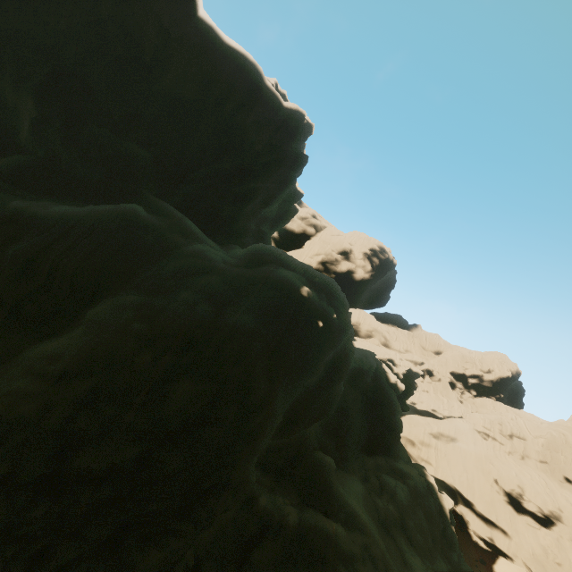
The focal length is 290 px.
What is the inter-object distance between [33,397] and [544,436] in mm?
67393

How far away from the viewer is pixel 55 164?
2188 cm

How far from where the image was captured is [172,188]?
26391 millimetres

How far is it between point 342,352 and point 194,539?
1408cm

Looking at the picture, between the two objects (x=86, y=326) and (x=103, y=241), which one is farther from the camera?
(x=103, y=241)

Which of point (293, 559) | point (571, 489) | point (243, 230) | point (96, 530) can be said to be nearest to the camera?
point (96, 530)

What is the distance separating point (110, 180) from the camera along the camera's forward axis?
22625 mm

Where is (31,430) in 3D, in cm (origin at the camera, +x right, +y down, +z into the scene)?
(-995, 565, 1120)

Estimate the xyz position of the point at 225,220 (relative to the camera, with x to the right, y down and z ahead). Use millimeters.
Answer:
(-6282, -6840, 29781)

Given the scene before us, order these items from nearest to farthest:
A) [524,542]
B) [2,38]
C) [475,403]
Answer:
[2,38] < [524,542] < [475,403]

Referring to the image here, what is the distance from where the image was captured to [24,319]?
16.2 meters

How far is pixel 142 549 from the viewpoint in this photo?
1264cm

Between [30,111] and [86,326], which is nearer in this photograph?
[86,326]

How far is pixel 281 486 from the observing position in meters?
20.0

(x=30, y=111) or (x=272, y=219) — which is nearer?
(x=30, y=111)

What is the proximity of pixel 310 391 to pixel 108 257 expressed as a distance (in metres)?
16.1

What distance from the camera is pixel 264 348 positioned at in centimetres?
1480

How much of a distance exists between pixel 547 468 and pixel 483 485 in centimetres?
1049

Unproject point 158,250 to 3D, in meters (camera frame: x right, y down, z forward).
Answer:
(-8.48, -2.35, 19.05)

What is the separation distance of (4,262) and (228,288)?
13081mm

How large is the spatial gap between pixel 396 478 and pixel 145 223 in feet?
102

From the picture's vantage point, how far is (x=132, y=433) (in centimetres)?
1186

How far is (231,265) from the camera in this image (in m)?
20.5
